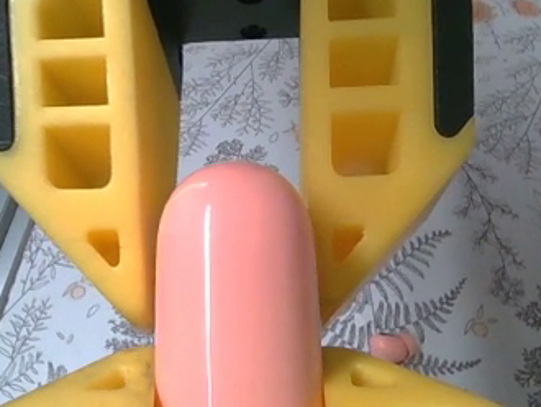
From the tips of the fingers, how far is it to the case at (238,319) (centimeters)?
around 2.4 centimetres

